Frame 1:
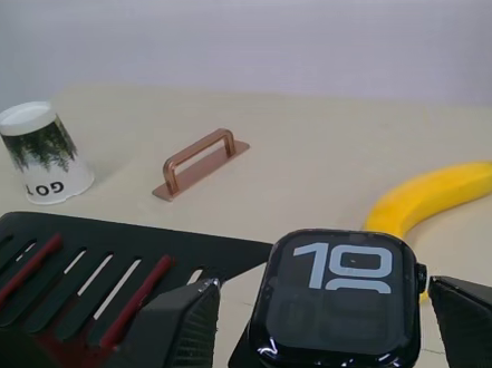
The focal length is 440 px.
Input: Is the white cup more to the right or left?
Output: left
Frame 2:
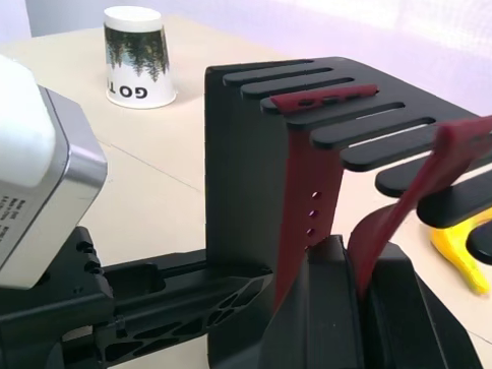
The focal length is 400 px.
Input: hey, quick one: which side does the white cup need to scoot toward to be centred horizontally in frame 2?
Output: right
